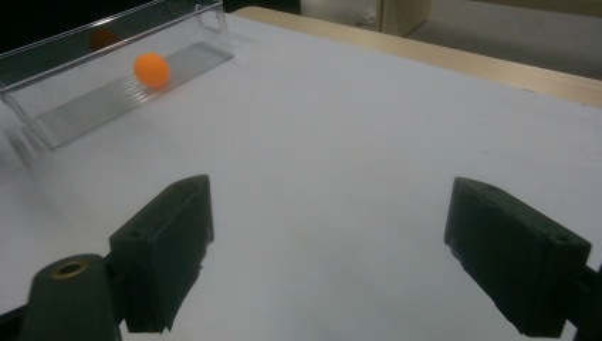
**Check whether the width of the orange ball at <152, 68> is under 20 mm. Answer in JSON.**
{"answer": false}

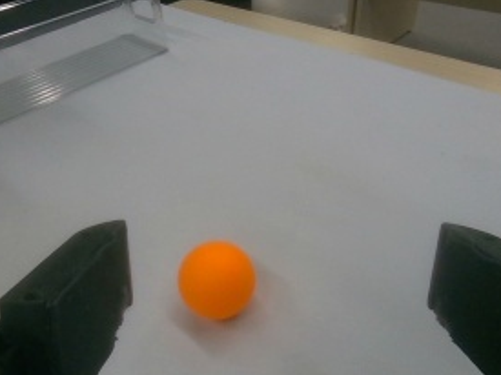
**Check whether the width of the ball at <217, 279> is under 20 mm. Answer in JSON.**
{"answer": false}

